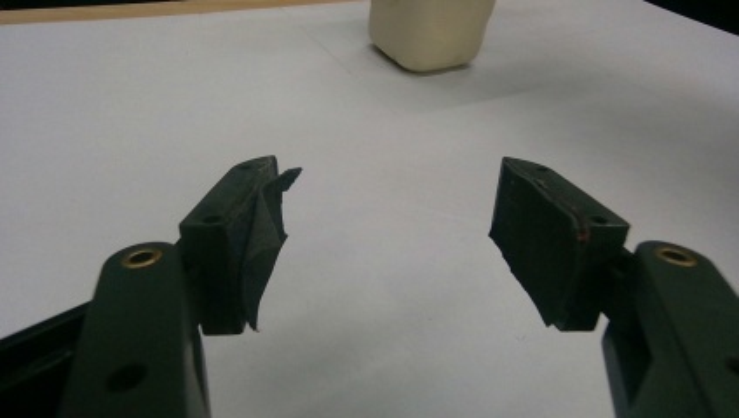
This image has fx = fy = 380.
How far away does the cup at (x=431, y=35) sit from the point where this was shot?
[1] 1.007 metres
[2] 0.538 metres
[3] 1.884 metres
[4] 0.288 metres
4

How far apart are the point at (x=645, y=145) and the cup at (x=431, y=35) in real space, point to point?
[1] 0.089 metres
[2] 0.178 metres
2

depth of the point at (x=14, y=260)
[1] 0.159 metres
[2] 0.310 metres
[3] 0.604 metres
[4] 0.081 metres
1

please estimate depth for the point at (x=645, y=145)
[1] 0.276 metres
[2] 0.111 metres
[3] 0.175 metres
1

